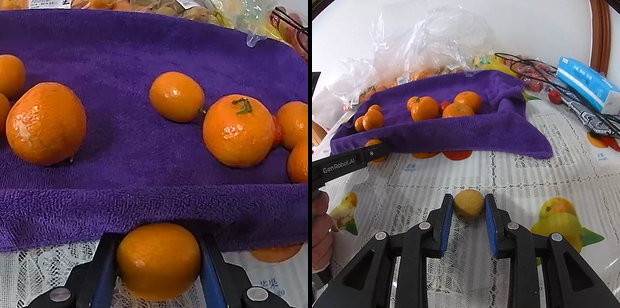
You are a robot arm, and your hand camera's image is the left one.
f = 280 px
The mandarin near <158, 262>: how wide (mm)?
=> I'd say 32 millimetres.
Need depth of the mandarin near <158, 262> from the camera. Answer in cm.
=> It's about 9.7 centimetres away.
